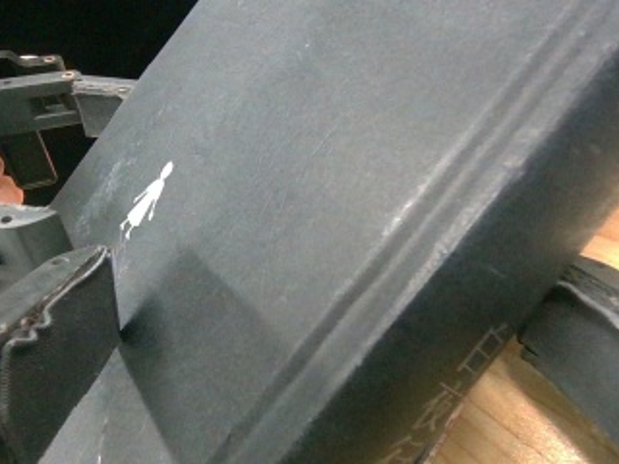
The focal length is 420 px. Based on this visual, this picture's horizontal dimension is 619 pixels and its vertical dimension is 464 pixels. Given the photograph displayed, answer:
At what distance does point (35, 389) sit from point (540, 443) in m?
0.109

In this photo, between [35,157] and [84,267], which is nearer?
[84,267]

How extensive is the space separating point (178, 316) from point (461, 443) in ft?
0.266

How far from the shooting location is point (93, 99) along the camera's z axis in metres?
0.166

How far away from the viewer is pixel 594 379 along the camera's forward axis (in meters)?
0.066

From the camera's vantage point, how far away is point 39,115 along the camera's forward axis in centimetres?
16.6

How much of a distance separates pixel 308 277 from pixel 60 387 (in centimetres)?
4.3

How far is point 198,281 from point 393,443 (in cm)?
4.7

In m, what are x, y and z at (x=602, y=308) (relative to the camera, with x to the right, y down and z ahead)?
(0.044, 0.011, 0.065)

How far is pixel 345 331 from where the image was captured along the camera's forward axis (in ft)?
0.196

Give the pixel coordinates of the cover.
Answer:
(356, 145)

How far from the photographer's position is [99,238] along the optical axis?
0.411 feet

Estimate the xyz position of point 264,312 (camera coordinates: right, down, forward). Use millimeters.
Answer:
(-8, 13, 70)

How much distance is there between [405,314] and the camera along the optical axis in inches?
2.24

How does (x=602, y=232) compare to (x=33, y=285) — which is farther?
(x=602, y=232)

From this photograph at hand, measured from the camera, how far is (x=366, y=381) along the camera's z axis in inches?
2.25

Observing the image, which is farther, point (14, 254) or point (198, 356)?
point (14, 254)

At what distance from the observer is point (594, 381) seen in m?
0.066
